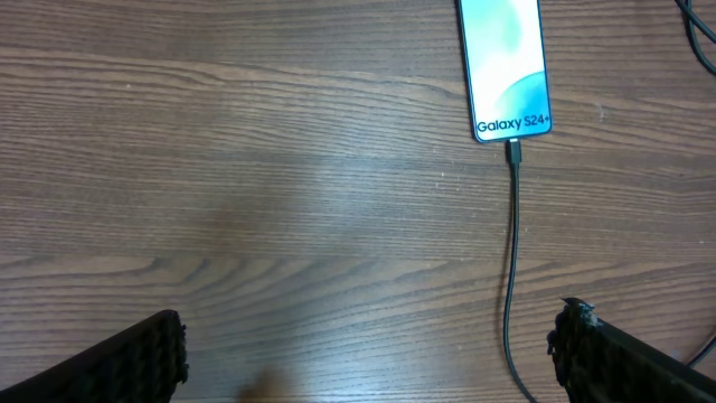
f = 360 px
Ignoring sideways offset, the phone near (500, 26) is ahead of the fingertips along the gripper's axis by 289 mm.
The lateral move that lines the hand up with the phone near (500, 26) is 127 mm right.
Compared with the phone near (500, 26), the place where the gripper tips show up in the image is lower.
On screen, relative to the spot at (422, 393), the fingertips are higher.
